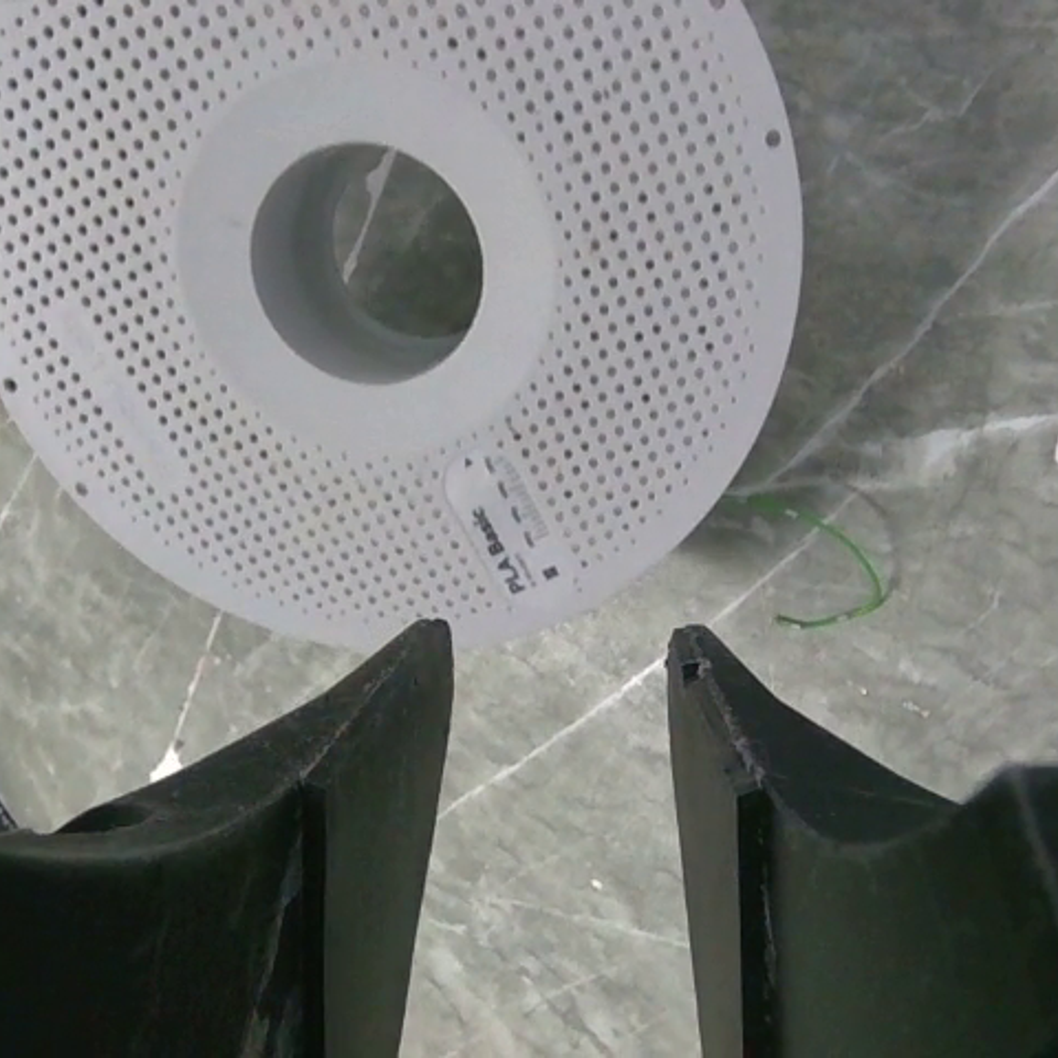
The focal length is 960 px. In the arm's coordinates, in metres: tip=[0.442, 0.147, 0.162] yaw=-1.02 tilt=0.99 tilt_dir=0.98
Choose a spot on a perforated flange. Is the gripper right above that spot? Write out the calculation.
Perforated flange: pixel (349, 497)
Going straight down, the gripper lands at: (859, 584)
Gap right in the picture: about -0.096 m
Gap up in the picture: about 0.025 m
Picture right, in the arm's axes = (cos(yaw), sin(yaw)) = (cos(-1.02), sin(-1.02)) = (0.523, -0.852)
Picture up, in the arm's axes = (-sin(yaw), cos(yaw)) = (0.852, 0.523)
Move = gap right * picture right + gap up * picture up = -0.096 * (0.523, -0.852) + 0.025 * (0.852, 0.523) = (-0.029, 0.095) m
Target = tip + move = (0.442, 0.147) + (-0.029, 0.095) = (0.413, 0.242) m
Distance to move = sqrt((-0.029)^2 + 0.095^2) = 0.099 m
Lined up (within 0.02 m)? 0.099 >= 0.02, so no
